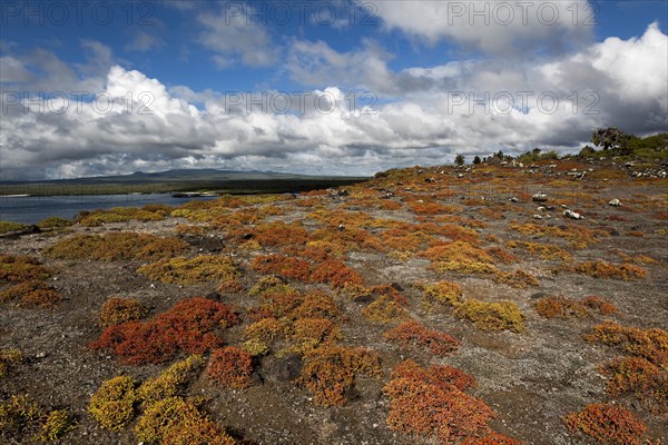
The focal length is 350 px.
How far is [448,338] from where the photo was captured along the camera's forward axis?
14.1 metres

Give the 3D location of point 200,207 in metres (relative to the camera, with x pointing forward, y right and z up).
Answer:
(47.66, -18.00, 2.03)

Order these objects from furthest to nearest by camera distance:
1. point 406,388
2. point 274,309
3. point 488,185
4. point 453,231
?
point 488,185, point 453,231, point 274,309, point 406,388

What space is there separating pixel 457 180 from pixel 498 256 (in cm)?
5655

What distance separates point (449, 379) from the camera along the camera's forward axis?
11602 mm

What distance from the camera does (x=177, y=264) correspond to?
22.1 meters

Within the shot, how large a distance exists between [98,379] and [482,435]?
1167 cm

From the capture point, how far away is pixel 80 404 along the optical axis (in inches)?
397

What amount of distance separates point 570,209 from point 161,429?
50.4 metres

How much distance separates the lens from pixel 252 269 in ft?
74.5

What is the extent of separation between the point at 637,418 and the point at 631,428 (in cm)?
95

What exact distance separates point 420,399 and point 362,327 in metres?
5.39

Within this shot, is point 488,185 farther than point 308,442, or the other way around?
point 488,185

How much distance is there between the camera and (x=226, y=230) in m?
33.5

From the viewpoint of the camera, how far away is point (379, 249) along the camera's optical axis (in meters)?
27.5

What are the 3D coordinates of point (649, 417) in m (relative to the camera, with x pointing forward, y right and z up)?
(10.20, 9.14, -5.66)

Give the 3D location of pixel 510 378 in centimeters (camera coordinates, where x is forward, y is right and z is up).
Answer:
(1178, 590, -523)

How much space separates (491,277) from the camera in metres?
21.6

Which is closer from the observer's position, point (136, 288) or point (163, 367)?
point (163, 367)

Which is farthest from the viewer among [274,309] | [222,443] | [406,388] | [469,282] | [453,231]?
[453,231]

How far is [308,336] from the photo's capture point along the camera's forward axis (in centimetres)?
1434

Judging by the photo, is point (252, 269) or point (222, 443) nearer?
point (222, 443)

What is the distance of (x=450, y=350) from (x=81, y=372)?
1291cm
